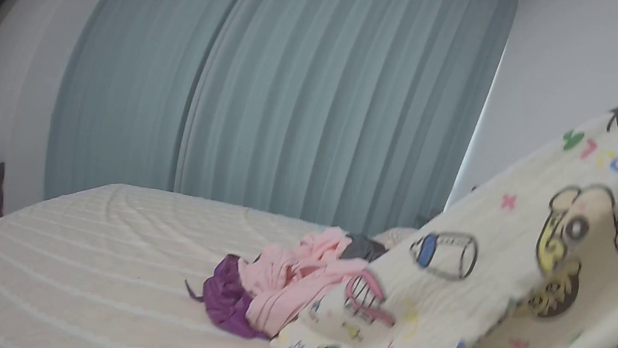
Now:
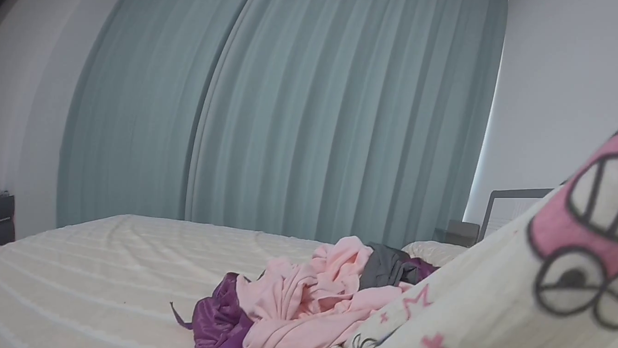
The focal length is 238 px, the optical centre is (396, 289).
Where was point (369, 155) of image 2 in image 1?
[358, 139]
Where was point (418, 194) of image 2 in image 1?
[403, 179]
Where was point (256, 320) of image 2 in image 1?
[254, 296]
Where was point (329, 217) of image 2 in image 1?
[315, 197]
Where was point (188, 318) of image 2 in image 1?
[199, 293]
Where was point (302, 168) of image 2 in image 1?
[292, 147]
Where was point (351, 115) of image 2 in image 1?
[344, 98]
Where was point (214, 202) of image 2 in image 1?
[203, 178]
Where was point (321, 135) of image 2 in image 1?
[313, 116]
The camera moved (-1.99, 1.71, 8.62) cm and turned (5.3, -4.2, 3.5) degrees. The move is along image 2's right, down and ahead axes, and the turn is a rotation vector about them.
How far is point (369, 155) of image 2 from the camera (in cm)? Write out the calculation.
Same point in image 1: (358, 139)
Lens distortion: too large to triangulate
Depth ≈ 130.0 cm
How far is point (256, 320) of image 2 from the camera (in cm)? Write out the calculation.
Same point in image 1: (254, 296)
Lens distortion: too large to triangulate
Depth ≈ 25.5 cm
